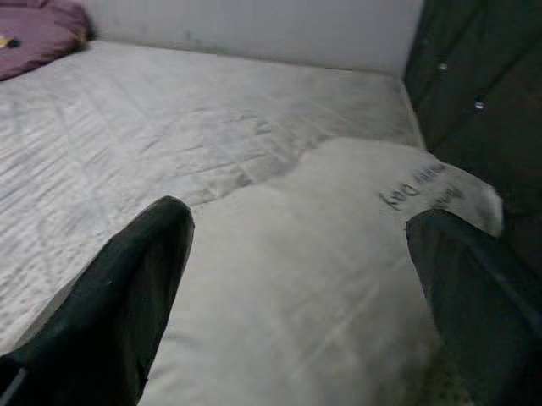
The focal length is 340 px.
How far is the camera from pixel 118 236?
7.7 cm

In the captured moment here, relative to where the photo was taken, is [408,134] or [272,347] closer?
[272,347]

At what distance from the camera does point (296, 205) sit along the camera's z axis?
0.382 m

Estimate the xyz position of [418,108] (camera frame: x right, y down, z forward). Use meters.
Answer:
(0.403, -0.255, 0.949)

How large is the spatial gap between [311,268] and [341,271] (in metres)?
0.029

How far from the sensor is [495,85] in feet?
1.824

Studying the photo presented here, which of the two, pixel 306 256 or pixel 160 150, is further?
pixel 160 150

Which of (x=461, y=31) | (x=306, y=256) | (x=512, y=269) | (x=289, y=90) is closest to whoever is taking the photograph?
(x=512, y=269)

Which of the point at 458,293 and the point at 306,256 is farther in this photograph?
the point at 306,256

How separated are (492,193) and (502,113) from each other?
0.126 m

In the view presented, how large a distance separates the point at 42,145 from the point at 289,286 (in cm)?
72.5

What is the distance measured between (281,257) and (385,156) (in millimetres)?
245

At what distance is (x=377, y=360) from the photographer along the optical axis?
11.15 inches

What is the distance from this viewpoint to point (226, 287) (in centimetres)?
31.2

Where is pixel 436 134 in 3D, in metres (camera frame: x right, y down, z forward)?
(0.372, -0.152, 0.782)

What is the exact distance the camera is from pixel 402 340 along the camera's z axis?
0.304 m

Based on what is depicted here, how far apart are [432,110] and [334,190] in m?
0.582

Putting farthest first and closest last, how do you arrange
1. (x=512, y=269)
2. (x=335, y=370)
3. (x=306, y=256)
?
(x=306, y=256)
(x=335, y=370)
(x=512, y=269)

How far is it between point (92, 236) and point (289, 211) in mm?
364

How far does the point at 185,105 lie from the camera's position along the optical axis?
0.967 meters

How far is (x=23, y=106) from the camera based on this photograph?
909 millimetres

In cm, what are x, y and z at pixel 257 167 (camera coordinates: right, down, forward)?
(-3.2, -7.4, 74.9)

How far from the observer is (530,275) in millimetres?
68
